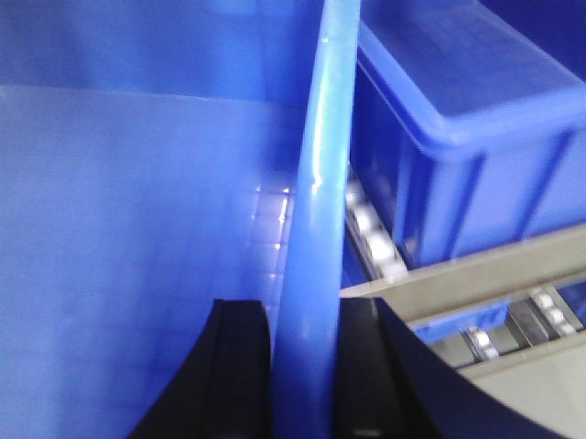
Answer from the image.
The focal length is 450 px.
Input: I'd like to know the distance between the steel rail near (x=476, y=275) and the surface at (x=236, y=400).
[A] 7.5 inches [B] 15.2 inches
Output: B
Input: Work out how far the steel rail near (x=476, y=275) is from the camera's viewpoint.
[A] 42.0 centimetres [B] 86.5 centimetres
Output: A
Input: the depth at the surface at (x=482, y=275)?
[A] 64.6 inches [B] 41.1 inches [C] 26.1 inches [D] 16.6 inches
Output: D
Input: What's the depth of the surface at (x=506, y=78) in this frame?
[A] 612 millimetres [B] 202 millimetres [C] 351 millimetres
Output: A
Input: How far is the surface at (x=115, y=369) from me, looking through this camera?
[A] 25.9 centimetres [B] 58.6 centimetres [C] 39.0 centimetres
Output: A
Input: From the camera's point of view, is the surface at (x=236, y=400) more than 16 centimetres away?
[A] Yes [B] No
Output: B
